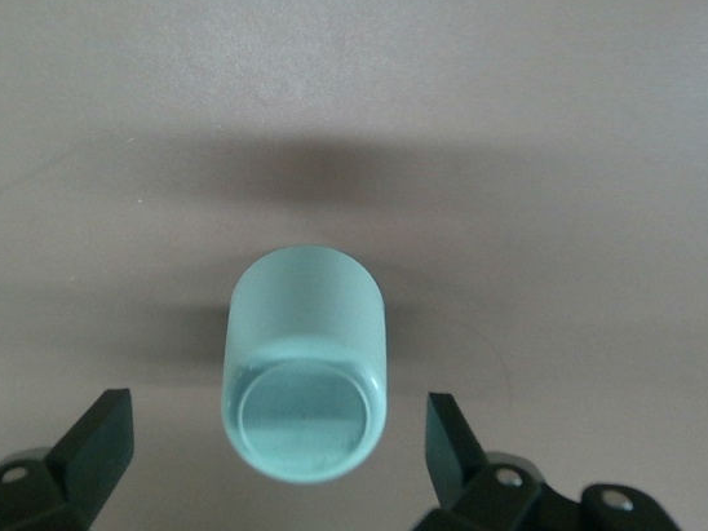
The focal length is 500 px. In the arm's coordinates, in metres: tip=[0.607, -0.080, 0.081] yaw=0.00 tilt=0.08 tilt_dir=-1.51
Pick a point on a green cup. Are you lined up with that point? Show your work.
Green cup: pixel (306, 362)
Where the gripper would land: (284, 400)
Error right in the picture ≈ 0.007 m
Error up in the picture ≈ 0.013 m
Picture right, in the arm's axes = (cos(yaw), sin(yaw)) = (cos(0.00), sin(0.00)) = (1.000, 0.000)
Picture up, in the arm's axes = (-sin(yaw), cos(yaw)) = (0.000, 1.000)
Move = error right · picture right + error up · picture up = 0.007 · (1.000, 0.000) + 0.013 · (0.000, 1.000) = (0.007, 0.013) m
Target = tip + move = (0.607, -0.080) + (0.007, 0.013) = (0.614, -0.067) m
Distance to move = √(0.007² + 0.013²) = 0.015 m
Lined up (within 0.02 m)? 0.015 < 0.02, so yes
